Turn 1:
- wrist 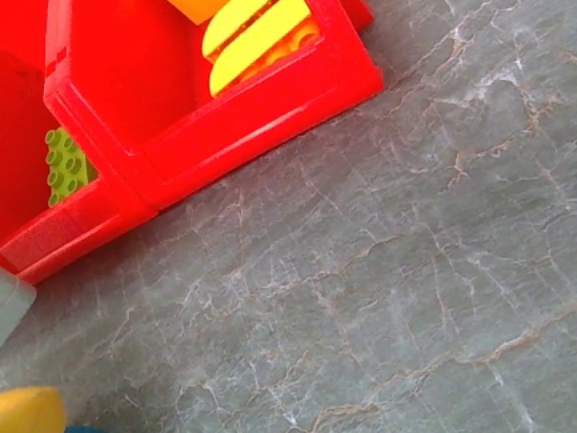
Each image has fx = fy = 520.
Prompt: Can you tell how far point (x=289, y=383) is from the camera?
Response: I'd estimate 212 mm.

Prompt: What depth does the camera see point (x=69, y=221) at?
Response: Approximately 263 mm.

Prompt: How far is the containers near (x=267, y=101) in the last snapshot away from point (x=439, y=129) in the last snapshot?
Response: That's roughly 69 mm.

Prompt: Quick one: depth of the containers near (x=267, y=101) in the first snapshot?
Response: The containers near (x=267, y=101) in the first snapshot sits about 207 mm away.

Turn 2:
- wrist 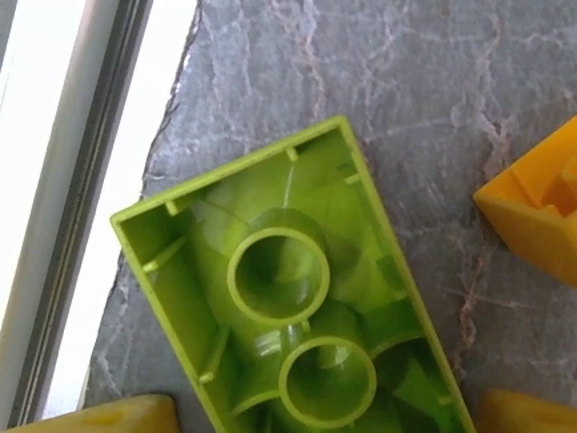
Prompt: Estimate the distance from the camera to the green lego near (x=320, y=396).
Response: I'd estimate 77 mm.

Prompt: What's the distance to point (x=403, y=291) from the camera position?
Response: Somewhere near 73 mm.

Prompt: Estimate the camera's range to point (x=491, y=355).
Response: Its depth is about 90 mm.

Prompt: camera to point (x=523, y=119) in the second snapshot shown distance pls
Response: Roughly 84 mm.

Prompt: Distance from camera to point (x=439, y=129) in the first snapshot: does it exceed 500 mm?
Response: nope

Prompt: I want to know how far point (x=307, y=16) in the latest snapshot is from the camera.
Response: That's 82 mm.

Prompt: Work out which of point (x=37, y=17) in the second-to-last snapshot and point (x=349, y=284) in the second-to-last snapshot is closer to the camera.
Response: The nearer one is point (x=349, y=284) in the second-to-last snapshot.

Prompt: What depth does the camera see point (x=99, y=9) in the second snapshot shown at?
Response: Close to 84 mm.

